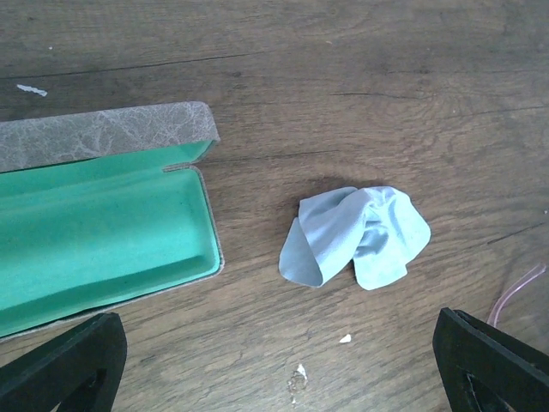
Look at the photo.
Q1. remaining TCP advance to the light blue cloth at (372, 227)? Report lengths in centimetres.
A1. 13.4 centimetres

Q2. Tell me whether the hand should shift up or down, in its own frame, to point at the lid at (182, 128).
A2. up

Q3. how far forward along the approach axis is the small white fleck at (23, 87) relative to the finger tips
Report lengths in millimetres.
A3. 130 millimetres

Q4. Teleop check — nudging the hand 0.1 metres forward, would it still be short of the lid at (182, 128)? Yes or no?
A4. no

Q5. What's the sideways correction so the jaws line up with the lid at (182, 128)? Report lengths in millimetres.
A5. left: 38 millimetres

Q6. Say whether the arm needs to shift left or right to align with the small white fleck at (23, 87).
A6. left

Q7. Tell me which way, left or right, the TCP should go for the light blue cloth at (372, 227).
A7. right

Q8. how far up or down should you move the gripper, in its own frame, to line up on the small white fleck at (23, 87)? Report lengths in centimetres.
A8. up: 5.4 centimetres

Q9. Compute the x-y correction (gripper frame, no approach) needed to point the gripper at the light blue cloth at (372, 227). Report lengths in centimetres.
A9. right: 6.5 centimetres / down: 3.7 centimetres

